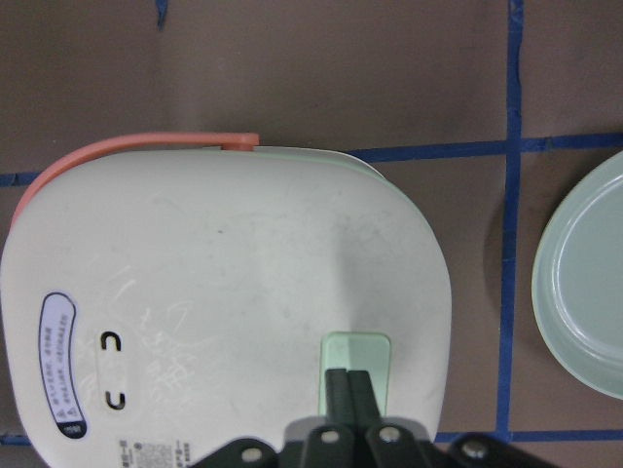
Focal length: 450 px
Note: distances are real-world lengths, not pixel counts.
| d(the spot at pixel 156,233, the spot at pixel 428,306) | 4 in |
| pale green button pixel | 355,357 |
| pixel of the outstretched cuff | outstretched cuff not visible |
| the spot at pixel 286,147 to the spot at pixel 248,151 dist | 5 in |
